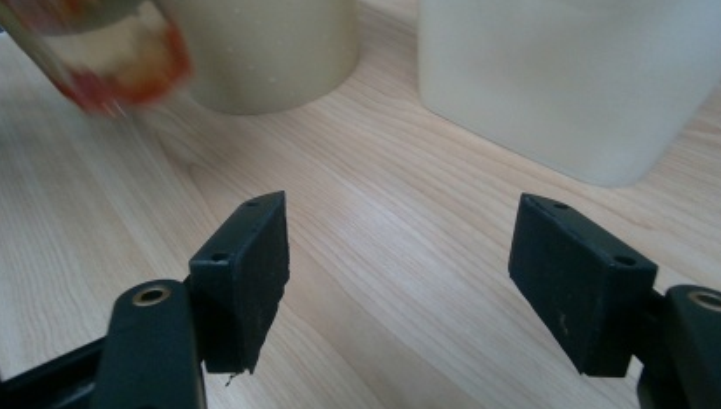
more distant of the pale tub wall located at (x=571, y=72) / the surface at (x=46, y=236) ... The surface at (x=46, y=236).
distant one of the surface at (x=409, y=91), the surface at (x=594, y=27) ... The surface at (x=409, y=91).
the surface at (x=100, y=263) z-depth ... 7.3 in.
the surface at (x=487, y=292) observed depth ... 6.3 in.
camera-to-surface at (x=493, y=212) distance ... 7.3 in.
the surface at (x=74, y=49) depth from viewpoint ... 5.2 in.
